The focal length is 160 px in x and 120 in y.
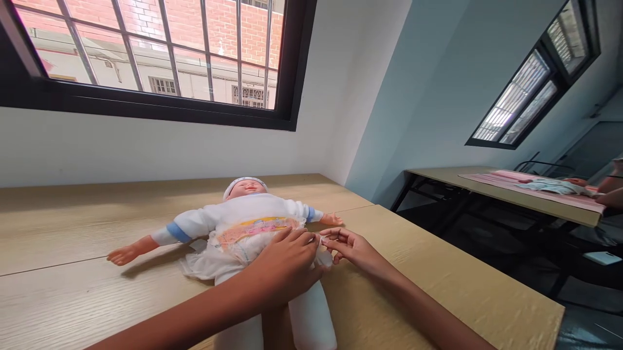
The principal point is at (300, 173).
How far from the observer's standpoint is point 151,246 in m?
0.282

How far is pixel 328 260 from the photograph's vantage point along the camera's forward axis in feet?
0.940

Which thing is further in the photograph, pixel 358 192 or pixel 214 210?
pixel 358 192

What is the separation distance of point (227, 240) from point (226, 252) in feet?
0.065

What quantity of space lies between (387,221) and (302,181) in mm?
396

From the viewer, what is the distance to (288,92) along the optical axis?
2.078 ft

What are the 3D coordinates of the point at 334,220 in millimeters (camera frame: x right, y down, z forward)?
(94, 171, 436)

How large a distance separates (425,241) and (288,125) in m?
0.699

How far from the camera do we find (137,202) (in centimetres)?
50.0

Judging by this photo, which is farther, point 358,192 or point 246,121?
point 358,192

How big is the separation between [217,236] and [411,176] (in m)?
1.500

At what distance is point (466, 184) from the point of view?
1431 millimetres

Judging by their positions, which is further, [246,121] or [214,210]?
[246,121]

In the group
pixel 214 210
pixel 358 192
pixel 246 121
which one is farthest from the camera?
pixel 358 192

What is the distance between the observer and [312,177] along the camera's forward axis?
2.595 ft

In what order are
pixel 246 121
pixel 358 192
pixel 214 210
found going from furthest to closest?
pixel 358 192
pixel 246 121
pixel 214 210

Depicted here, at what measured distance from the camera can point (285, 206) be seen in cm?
39.6

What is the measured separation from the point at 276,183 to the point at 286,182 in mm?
46

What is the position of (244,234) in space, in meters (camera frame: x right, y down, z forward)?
(-0.088, 0.130, 0.252)

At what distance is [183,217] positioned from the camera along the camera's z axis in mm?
324

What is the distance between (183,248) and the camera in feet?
1.054

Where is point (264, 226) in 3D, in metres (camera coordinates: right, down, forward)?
(-0.061, 0.121, 0.271)

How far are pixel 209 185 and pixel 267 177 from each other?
0.297m
